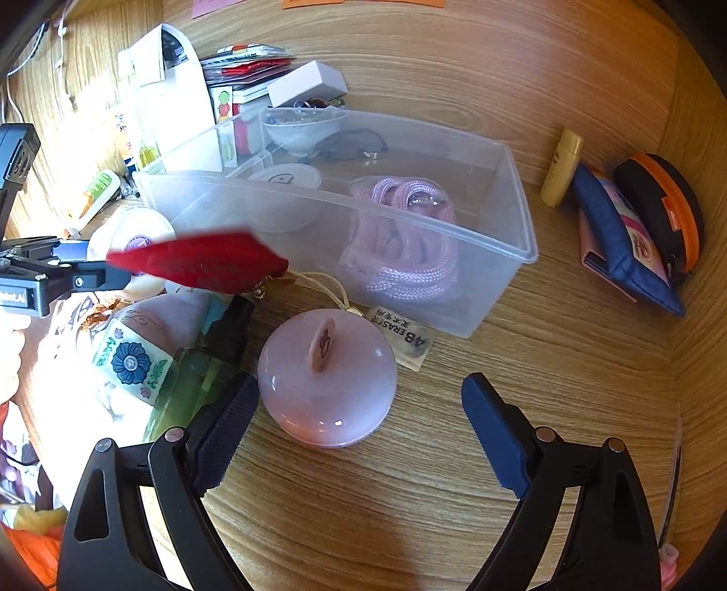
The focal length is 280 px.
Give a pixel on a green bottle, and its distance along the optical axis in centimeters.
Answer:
(195, 382), 10.4 centimeters

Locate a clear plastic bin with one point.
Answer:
[517, 255]

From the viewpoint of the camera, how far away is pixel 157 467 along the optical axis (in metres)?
0.049

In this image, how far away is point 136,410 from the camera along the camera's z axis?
0.386 feet

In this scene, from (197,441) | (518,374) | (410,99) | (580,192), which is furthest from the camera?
(410,99)

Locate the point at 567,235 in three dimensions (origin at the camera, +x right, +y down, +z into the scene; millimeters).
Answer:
(224, -72, 235)

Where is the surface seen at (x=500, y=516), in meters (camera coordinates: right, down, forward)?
(0.069, 0.104, 0.094)

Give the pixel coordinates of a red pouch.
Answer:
(204, 262)

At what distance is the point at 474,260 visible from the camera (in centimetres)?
11.1

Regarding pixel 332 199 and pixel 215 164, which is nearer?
pixel 332 199

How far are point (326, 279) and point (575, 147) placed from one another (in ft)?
0.962

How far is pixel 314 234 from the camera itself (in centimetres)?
13.6

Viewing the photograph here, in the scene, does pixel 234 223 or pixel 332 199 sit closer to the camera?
pixel 332 199

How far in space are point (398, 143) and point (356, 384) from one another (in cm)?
21.4

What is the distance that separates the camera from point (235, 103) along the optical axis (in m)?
0.241

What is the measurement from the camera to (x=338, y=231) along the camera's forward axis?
0.422ft

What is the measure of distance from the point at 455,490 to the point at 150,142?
47.7 cm

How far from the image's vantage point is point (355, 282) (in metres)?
0.156

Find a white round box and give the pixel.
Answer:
[284,180]

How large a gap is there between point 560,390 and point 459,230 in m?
0.123

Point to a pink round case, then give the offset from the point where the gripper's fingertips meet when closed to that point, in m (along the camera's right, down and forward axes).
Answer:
(326, 378), offset (-0.014, -0.008, -0.026)

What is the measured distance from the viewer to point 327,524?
9.5 cm
